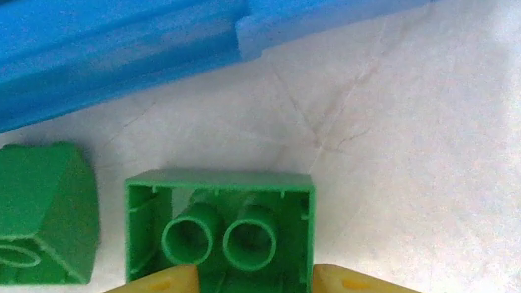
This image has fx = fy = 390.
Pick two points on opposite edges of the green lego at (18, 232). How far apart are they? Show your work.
Real size ≈ 4.1 cm
Edges: (17, 145), (20, 284)
Apparent size = √((20 − 17)² + (284 − 145)²) = 139 px
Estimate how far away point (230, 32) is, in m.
0.073
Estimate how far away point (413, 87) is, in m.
0.112
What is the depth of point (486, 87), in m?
0.110
